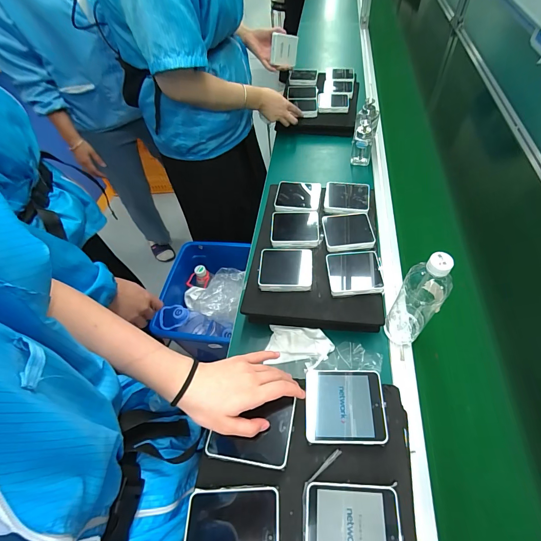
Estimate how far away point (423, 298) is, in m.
0.467
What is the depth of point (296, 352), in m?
0.558
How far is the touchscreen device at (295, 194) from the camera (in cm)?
69.8
